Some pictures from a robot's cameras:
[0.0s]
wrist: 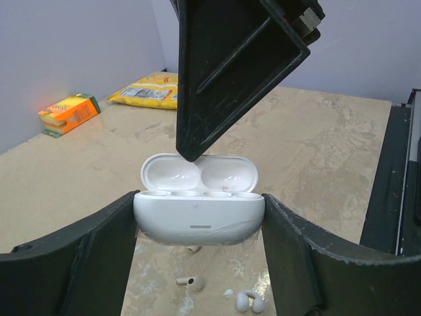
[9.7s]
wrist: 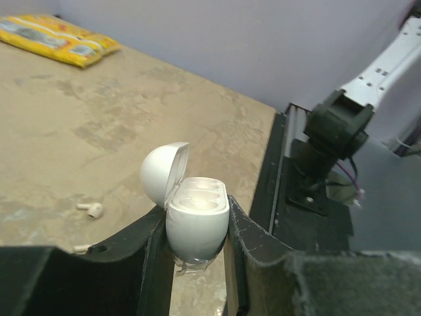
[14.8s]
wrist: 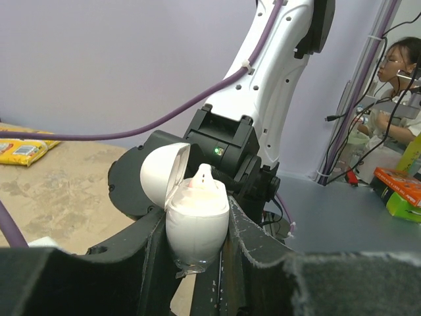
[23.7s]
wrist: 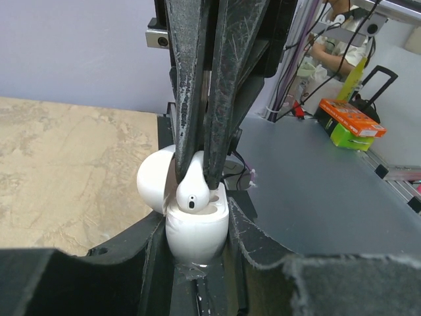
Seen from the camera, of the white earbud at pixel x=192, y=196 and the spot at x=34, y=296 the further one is the white earbud at pixel x=192, y=196.
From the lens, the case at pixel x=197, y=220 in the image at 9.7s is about 3.7 inches away.
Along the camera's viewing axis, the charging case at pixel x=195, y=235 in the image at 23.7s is 3.9 inches out.
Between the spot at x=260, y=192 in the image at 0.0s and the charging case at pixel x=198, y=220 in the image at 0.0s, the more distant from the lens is the spot at x=260, y=192 in the image at 0.0s.
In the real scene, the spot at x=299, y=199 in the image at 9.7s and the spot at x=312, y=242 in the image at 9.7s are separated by 3.0 inches, point to point.
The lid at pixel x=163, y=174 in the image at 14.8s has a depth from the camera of 3.8 inches.
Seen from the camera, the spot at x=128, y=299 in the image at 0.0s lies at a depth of 11.1 inches.
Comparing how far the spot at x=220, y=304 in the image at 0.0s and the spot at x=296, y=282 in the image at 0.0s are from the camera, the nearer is the spot at x=296, y=282 in the image at 0.0s.
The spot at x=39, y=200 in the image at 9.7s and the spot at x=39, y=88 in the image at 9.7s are 10.1 inches apart.
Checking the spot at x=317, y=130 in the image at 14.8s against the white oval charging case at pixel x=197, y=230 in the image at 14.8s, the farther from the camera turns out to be the spot at x=317, y=130 in the image at 14.8s.
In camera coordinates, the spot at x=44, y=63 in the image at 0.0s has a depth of 23.4 inches.
